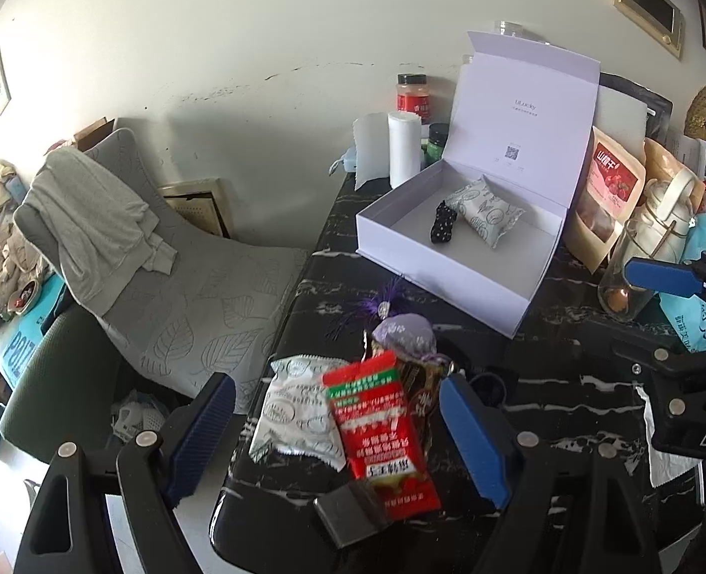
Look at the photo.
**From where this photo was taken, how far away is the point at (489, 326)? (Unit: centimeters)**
about 31.4 centimeters

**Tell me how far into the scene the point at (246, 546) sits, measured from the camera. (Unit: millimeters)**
about 180 millimeters

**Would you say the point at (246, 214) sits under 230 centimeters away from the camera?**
yes

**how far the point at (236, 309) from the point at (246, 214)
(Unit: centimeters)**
about 35.1 centimeters

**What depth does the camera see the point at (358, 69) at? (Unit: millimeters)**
about 558 millimeters

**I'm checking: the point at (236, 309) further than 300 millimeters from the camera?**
yes

